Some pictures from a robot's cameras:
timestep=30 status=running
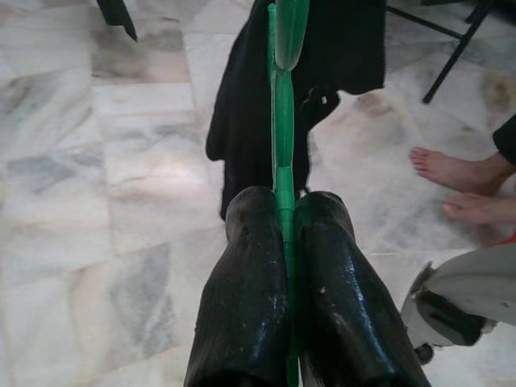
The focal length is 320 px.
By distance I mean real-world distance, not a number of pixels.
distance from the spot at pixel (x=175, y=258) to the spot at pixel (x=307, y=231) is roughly 29.2 in
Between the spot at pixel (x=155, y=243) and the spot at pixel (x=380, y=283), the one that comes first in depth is the spot at pixel (x=380, y=283).
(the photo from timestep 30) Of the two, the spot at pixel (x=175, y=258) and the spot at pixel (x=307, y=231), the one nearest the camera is the spot at pixel (x=307, y=231).
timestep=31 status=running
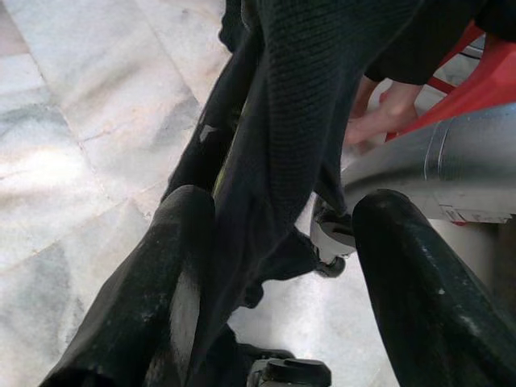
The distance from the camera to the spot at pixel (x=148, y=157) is 30.7 in.
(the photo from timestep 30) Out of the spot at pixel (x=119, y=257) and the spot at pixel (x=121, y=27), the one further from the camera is the spot at pixel (x=121, y=27).
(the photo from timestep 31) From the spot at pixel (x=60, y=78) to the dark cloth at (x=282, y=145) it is 36.3 in.
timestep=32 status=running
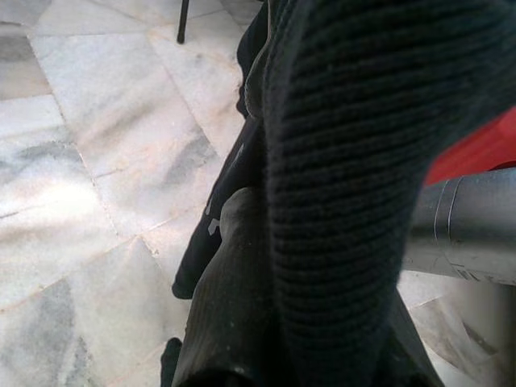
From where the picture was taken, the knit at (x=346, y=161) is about 2.4 in away.
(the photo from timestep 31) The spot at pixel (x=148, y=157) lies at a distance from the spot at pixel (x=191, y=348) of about 29.8 in.
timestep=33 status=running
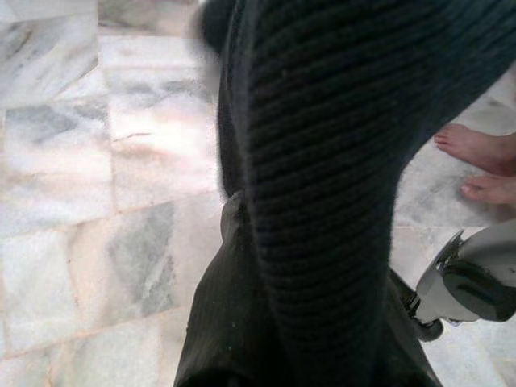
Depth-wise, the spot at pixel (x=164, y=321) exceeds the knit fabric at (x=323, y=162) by 23.8 in.
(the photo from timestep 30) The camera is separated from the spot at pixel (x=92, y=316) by 28.2 in.
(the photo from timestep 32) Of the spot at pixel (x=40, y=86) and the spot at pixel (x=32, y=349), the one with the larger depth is the spot at pixel (x=40, y=86).
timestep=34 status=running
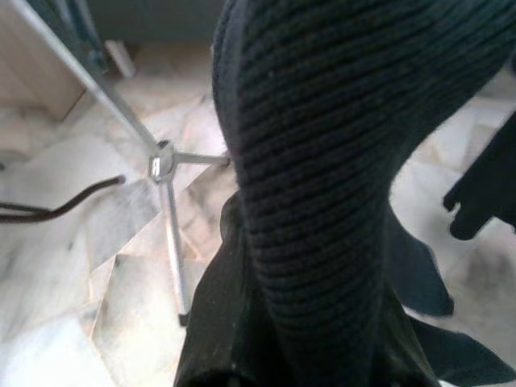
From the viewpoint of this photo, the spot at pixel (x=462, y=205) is 23.4 in away.
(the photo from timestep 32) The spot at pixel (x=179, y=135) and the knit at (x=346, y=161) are 33.3 in apart.
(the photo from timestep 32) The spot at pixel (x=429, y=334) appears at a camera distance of 32.0 in.
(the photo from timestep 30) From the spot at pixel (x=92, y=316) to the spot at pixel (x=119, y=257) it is 5.4 in.
